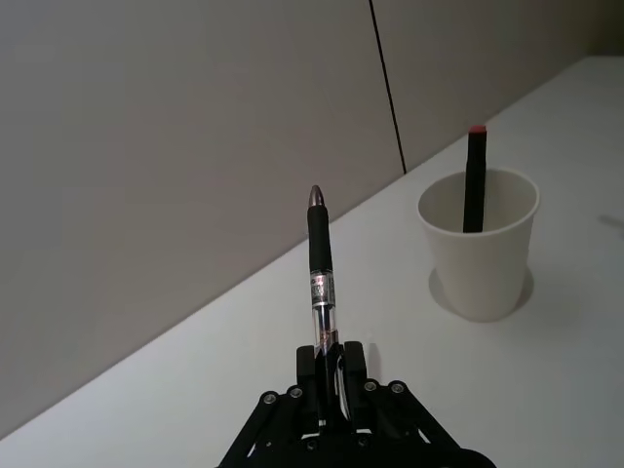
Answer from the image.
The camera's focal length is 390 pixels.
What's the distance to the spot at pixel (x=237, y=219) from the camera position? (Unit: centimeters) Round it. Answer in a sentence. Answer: Along the camera's viewing axis, the spot at pixel (x=237, y=219) is 45 cm out.
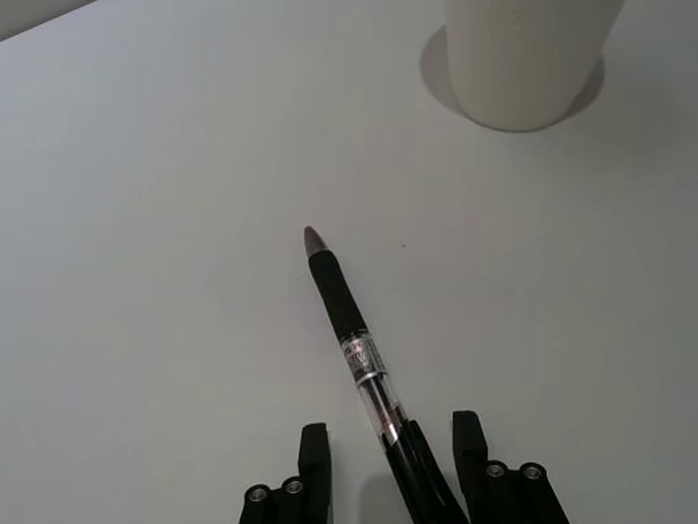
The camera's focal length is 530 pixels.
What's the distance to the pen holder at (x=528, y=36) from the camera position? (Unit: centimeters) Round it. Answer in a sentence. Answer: Along the camera's viewing axis, the pen holder at (x=528, y=36) is 20 cm out.
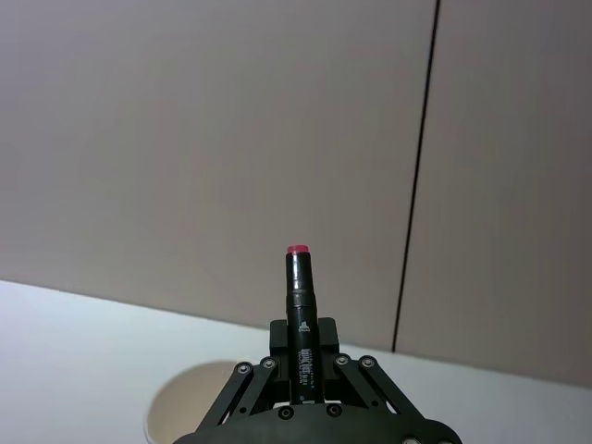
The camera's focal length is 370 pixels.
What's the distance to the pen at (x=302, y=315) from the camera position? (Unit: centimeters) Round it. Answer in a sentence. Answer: Along the camera's viewing axis, the pen at (x=302, y=315) is 15 cm out.
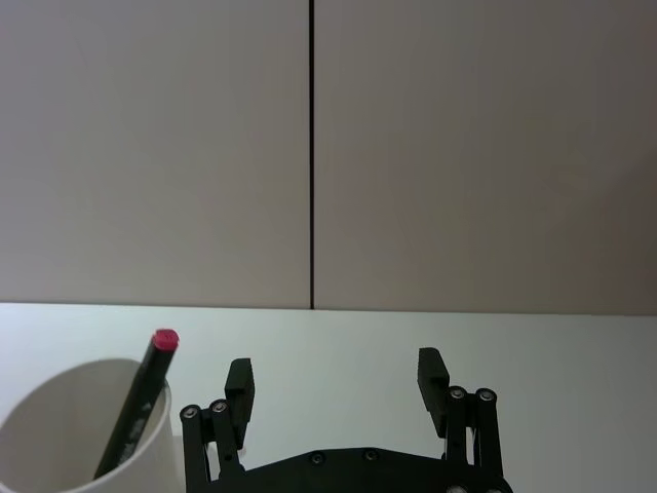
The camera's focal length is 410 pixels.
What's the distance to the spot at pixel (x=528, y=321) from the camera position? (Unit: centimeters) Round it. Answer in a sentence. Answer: Along the camera's viewing axis, the spot at pixel (x=528, y=321) is 49 cm out.
